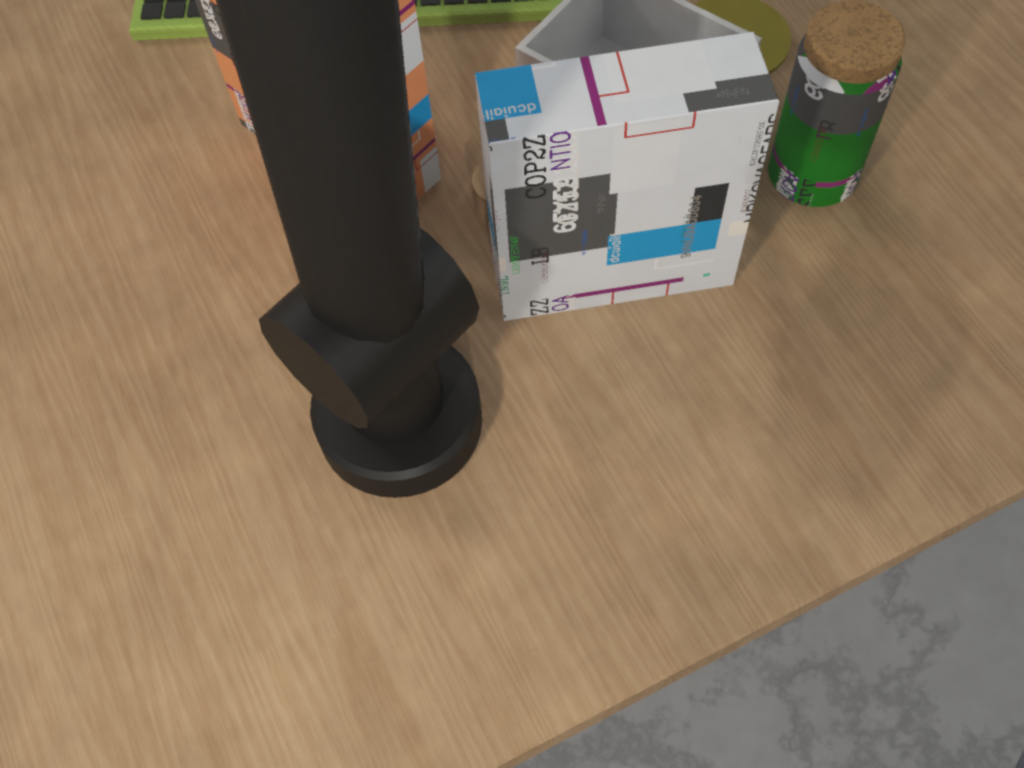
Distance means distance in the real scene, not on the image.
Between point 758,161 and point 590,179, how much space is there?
101 mm

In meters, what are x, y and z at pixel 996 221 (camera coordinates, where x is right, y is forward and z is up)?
(0.345, 0.771, 0.116)

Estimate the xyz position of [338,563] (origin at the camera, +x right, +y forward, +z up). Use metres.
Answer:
(-0.107, 0.668, -0.111)

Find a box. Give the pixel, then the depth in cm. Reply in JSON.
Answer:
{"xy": [623, 171], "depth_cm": 62.5}

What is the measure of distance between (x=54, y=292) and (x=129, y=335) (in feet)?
0.233

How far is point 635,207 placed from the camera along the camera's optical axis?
657 millimetres

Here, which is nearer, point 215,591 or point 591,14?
point 215,591

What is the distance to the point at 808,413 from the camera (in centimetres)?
70.4

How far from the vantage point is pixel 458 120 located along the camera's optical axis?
83.5 cm

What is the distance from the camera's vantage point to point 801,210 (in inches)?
30.79

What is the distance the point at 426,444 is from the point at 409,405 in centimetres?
4.3

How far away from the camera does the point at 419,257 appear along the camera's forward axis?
20.93 inches

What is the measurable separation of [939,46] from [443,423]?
51.0 cm

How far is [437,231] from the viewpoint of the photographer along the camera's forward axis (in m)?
0.786

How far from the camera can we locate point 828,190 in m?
0.759

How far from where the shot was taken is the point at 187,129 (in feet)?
2.762

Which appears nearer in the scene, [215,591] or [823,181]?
[215,591]

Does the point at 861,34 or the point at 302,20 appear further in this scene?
the point at 861,34
